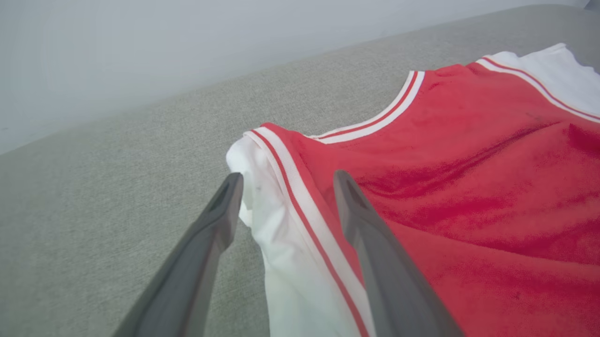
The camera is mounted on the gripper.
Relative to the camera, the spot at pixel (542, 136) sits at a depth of 0.16 m.
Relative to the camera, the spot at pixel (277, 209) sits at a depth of 0.14 m.
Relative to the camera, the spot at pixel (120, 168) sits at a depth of 0.20 m.
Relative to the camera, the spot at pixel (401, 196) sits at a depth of 0.15 m.
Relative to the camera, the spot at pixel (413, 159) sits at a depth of 0.16 m.
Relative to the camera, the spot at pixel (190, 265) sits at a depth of 0.06 m.
